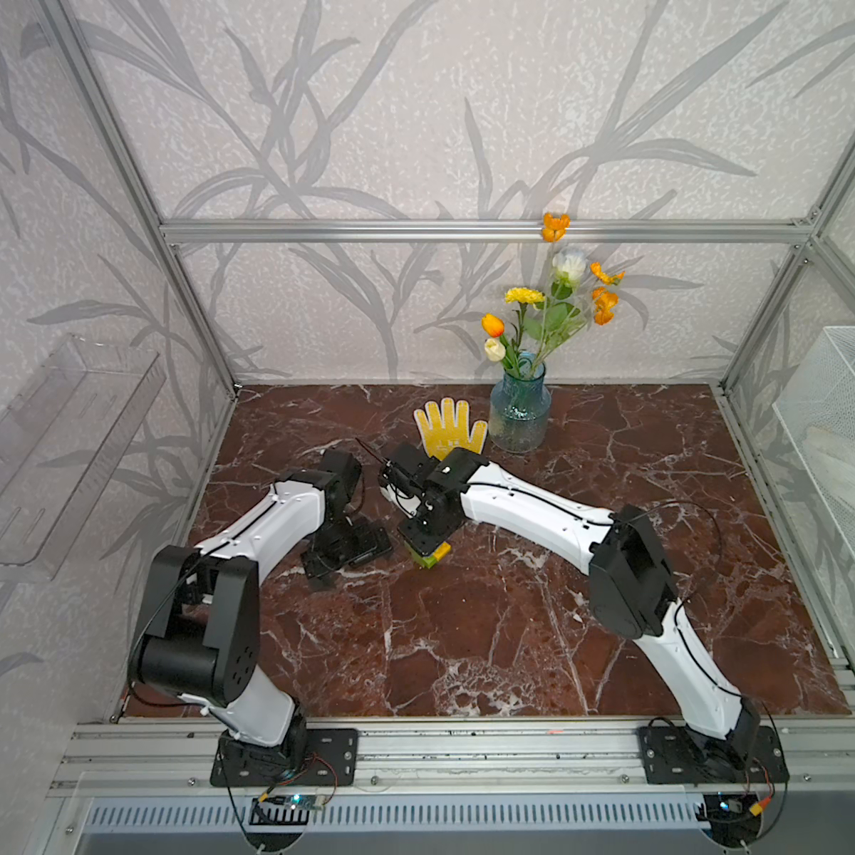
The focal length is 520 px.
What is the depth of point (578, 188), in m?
0.930
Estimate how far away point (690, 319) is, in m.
1.149
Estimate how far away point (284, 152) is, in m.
0.877
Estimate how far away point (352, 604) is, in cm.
90.0
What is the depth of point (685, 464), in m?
1.094
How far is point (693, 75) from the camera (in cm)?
79.7
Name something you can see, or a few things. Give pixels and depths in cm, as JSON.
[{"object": "blue glass vase", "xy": [521, 401], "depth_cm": 105.6}, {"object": "artificial flower bouquet", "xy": [543, 324], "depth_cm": 96.8}, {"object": "white cloth in basket", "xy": [848, 473], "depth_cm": 78.9}, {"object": "aluminium front rail", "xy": [835, 757], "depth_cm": 76.8}]
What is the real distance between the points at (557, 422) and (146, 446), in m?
0.818
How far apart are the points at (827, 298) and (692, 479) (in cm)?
41.1
